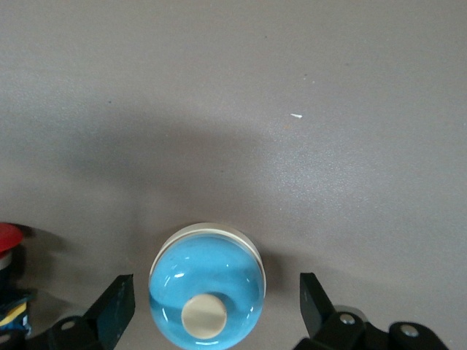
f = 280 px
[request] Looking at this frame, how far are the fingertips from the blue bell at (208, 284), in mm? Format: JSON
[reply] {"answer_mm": 38}
